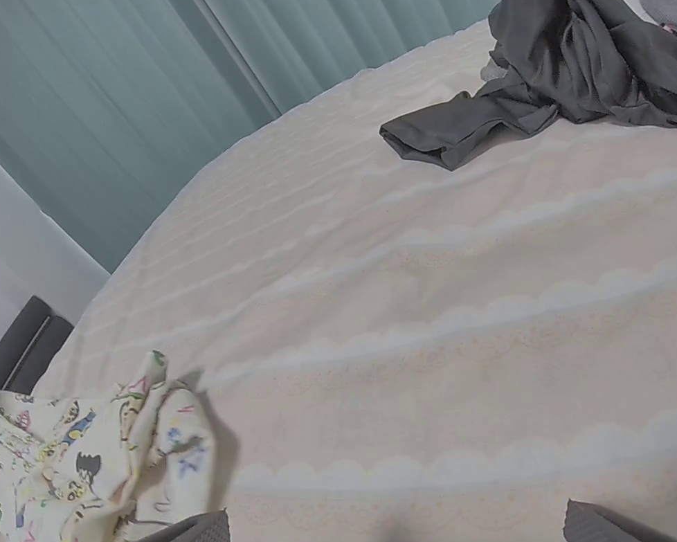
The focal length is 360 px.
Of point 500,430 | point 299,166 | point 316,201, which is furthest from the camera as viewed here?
point 299,166

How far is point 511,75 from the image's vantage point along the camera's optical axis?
0.317 m

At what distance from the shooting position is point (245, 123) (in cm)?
160.2

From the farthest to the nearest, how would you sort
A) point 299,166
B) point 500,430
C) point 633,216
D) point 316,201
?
point 299,166 > point 316,201 > point 633,216 > point 500,430

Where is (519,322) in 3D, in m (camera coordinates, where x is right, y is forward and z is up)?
(0.087, 0.157, -0.023)

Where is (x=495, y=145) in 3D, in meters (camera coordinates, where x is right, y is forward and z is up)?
(0.134, 0.294, 0.114)

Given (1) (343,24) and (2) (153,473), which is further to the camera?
(1) (343,24)

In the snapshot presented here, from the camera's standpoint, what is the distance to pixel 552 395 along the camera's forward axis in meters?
0.123

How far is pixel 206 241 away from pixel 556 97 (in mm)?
503

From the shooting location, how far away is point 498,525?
0.322ft

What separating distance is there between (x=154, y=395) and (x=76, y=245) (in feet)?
8.165

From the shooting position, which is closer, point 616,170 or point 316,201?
point 616,170

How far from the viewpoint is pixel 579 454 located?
10.0 centimetres

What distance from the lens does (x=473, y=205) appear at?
0.802 feet

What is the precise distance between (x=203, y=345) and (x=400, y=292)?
0.199m

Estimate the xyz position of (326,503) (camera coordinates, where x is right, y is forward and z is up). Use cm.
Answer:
(-0.8, 14.2, -10.4)

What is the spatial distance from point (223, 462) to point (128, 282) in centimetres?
67.7

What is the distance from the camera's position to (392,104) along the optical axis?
0.571 m

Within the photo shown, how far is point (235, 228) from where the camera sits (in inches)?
20.92

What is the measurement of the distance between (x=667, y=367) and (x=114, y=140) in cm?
219.8

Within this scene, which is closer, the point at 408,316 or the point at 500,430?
the point at 500,430

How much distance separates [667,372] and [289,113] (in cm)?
132.6

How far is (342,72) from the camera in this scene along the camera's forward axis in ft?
4.585
